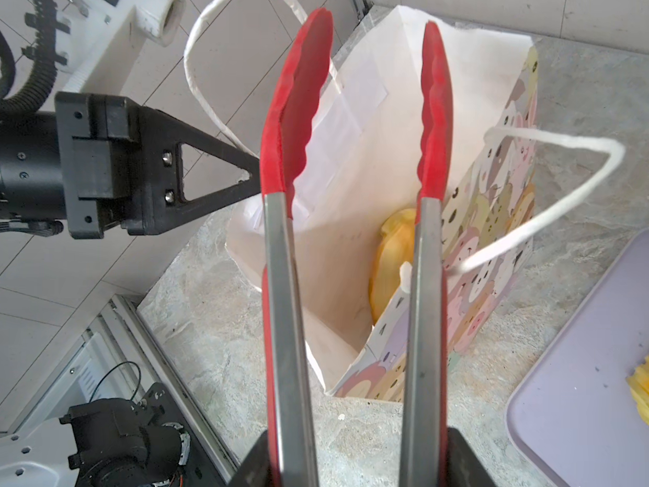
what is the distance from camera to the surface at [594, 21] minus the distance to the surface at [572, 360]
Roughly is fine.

Approximately 12 cm

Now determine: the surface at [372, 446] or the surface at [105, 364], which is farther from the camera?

The surface at [105, 364]

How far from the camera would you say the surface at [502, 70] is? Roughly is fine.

Approximately 21 cm

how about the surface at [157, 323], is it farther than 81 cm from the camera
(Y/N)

N

